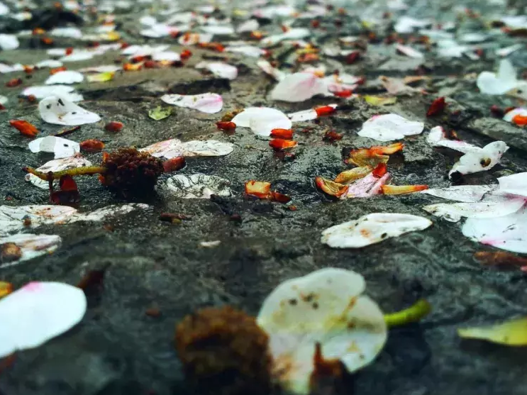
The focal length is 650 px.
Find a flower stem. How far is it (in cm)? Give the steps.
Pixel: (65, 172)
Opposite edges: (22, 169), (105, 170)
Size in pixels = √((105 − 22)² + (170 − 169)²) = 83 px
Real size ≈ 2.3 cm
Distance = focal length × real size ÷ size in pixels = 650 × 2.3 ÷ 83 = 18.0 cm
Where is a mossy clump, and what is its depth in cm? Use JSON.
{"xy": [225, 356], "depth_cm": 11.7}
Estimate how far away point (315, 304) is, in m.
0.135
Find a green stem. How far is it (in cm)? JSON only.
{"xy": [408, 314], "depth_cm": 13.1}
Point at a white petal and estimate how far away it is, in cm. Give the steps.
Pixel: (321, 325)
Opposite edges: (269, 346), (375, 303)
Size in pixels = √((375 − 269)² + (346 − 303)²) = 114 px
Real size ≈ 2.3 cm
Distance = focal length × real size ÷ size in pixels = 650 × 2.3 ÷ 114 = 13.1 cm
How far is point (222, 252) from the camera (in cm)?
15.7
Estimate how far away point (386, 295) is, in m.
0.142
